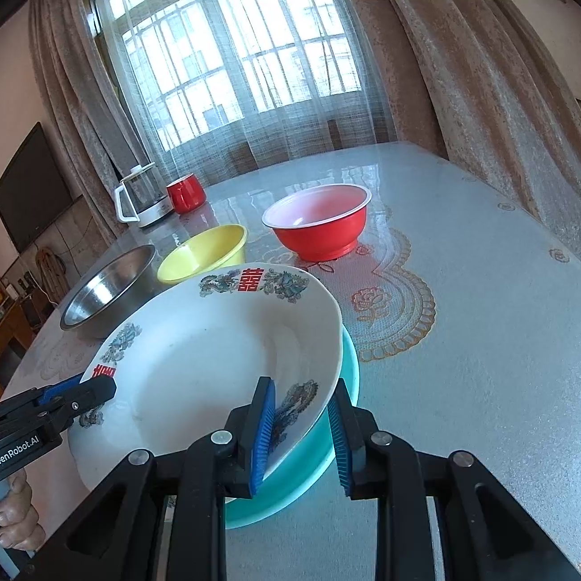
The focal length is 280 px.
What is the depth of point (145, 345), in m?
0.203
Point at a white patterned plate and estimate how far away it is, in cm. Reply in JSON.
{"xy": [188, 358], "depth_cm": 19.6}
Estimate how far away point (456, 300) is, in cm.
19.6
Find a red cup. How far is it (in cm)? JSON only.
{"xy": [186, 192], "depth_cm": 58.3}
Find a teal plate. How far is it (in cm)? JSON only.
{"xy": [312, 454], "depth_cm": 13.3}
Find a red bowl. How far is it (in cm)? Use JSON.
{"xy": [320, 222], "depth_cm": 23.0}
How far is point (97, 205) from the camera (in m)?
1.021
